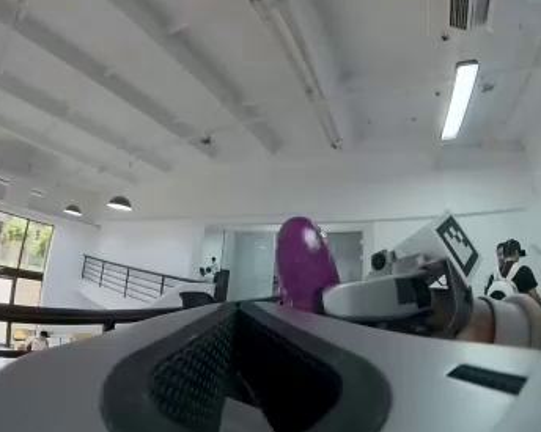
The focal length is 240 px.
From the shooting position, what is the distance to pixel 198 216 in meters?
4.808

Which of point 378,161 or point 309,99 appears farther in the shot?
point 378,161

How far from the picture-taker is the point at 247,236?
592.4 centimetres

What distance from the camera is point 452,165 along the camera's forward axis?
3131 mm

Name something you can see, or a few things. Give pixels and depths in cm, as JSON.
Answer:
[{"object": "eggplant", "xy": [305, 261], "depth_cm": 18.7}]

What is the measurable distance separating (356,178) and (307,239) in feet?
12.454

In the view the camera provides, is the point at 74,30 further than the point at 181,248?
No

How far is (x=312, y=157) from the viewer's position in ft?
13.357

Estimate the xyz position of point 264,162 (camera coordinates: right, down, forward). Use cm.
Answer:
(-9.5, -101.6, 444.0)

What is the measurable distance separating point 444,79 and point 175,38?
3.116m

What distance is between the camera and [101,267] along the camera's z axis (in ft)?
18.435

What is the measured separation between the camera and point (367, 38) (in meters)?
1.969

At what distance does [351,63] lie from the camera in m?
2.317

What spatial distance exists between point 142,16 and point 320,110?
234.3cm

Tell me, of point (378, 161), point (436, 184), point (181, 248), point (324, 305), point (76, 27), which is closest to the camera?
point (324, 305)

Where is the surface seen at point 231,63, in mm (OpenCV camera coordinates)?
(-427, -1825, 2463)

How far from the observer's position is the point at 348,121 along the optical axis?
3184 mm

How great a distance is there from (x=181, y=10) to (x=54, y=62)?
2.205m
